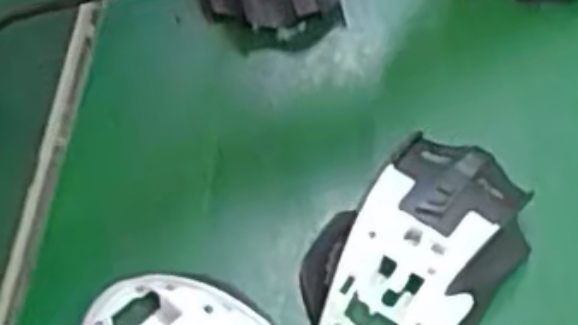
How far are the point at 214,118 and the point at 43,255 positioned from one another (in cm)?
10.9

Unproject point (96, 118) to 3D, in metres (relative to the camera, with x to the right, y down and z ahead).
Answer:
(-0.094, -0.021, 0.493)

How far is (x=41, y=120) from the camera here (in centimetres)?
46.5

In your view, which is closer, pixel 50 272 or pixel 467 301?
pixel 467 301

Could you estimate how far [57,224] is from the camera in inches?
18.58

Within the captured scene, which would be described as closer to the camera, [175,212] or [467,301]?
[467,301]

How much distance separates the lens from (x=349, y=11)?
0.523 m

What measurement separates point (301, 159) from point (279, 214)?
3.2cm

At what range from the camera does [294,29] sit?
516mm

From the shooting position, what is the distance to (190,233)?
0.486 meters

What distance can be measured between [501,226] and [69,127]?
0.206 meters

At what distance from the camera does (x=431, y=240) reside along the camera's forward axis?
41.6 centimetres

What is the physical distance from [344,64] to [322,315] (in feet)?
0.508

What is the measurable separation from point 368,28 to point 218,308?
0.194 m

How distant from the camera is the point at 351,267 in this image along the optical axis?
1.371ft

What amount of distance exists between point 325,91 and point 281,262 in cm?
9.3

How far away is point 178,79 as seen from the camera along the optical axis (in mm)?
508

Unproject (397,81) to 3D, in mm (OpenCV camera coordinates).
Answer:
(56, -42, 526)

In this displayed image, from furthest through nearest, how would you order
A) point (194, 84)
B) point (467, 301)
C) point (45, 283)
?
1. point (194, 84)
2. point (45, 283)
3. point (467, 301)

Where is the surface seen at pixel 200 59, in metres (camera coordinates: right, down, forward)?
(-0.045, -0.052, 0.511)

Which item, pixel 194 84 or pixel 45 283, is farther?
pixel 194 84

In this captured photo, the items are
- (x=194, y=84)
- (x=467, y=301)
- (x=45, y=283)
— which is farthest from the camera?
(x=194, y=84)

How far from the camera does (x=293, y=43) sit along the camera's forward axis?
517 mm
